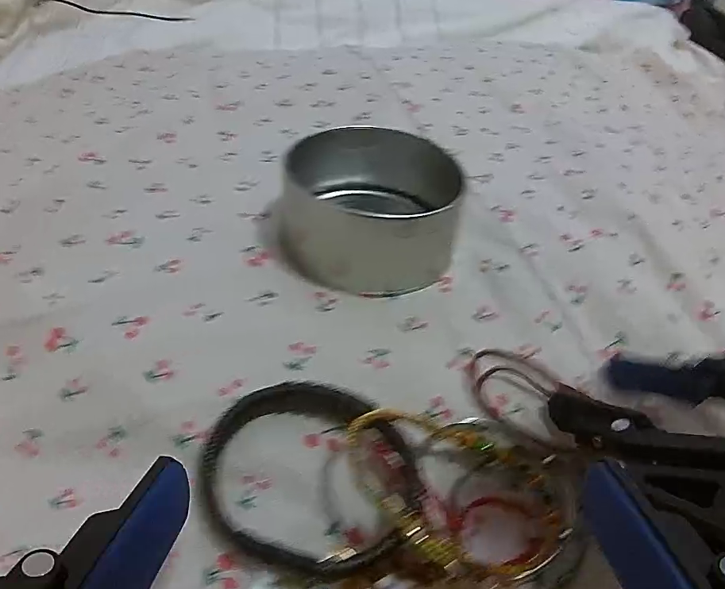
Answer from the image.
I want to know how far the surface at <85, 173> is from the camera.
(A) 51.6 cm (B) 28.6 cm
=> (B) 28.6 cm
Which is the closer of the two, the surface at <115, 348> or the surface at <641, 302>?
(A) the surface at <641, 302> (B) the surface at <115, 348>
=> (B) the surface at <115, 348>
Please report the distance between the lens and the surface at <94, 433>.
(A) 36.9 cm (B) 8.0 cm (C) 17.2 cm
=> (C) 17.2 cm
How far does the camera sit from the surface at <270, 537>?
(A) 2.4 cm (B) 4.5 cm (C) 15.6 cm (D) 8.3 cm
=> (C) 15.6 cm
